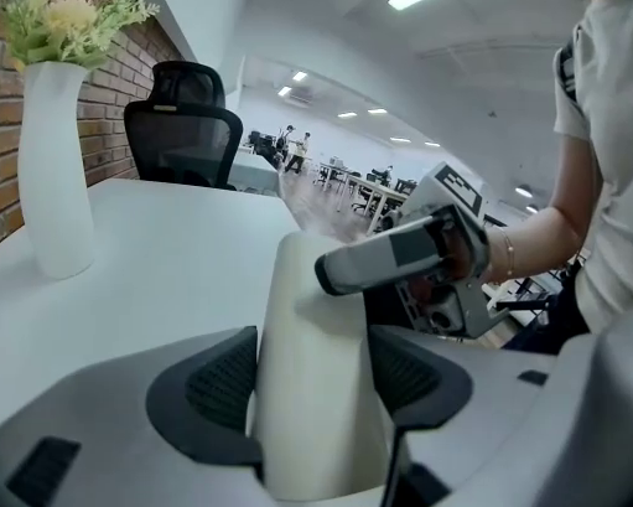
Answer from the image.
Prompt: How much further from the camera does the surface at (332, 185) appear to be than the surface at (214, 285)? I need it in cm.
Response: approximately 521 centimeters

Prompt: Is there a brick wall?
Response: Yes, on the left.

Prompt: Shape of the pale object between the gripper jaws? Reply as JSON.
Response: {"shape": "cylindrical"}

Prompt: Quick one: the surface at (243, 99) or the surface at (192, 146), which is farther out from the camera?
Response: the surface at (243, 99)

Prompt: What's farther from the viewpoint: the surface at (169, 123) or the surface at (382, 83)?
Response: the surface at (382, 83)

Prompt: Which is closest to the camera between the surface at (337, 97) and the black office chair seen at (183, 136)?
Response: the black office chair seen at (183, 136)

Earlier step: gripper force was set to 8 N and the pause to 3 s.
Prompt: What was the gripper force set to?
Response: The gripper force was set to 8 N.

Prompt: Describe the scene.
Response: A gripper's dark-padded jaws are around a tall, off-white object beside a white table. A vase of flowers stands on the left near a brick wall and a black mesh chair, while a person on the right holds a grey and white device. Behind them is a bright open office with desks, chairs and people.

